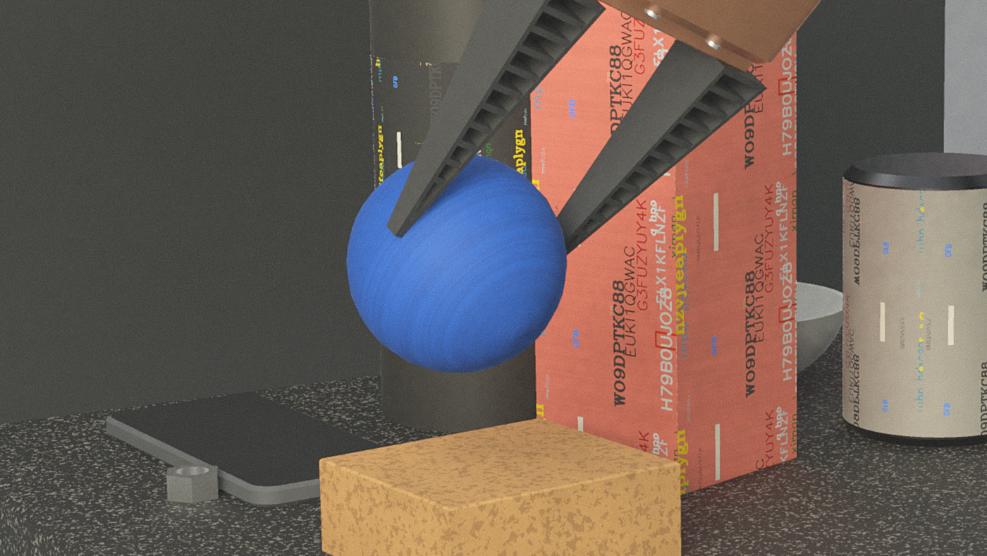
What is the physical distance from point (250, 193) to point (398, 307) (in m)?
0.623

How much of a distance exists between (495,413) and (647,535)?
201 mm

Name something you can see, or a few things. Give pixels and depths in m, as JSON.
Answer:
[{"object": "phone", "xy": [240, 444], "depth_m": 1.095}, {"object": "ball", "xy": [460, 269], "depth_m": 0.794}]

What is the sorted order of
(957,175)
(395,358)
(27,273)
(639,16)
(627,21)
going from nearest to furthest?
(639,16), (627,21), (957,175), (395,358), (27,273)

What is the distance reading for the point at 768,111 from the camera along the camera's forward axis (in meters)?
1.046

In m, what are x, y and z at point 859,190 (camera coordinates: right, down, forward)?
(0.147, -0.035, 1.096)

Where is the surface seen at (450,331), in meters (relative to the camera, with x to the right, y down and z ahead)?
(-0.013, 0.016, 0.801)

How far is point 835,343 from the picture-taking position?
1.293 metres

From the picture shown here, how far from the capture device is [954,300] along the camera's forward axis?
108.4 cm

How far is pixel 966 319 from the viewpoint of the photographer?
1.086 m

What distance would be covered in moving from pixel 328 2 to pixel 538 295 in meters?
0.635

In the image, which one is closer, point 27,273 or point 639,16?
point 639,16

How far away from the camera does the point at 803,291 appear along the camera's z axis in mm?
1255

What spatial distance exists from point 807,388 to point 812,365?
0.148 feet

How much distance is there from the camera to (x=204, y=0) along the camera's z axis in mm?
1386

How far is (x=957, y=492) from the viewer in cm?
103.2

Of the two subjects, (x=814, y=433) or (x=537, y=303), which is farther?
(x=814, y=433)

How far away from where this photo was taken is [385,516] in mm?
931
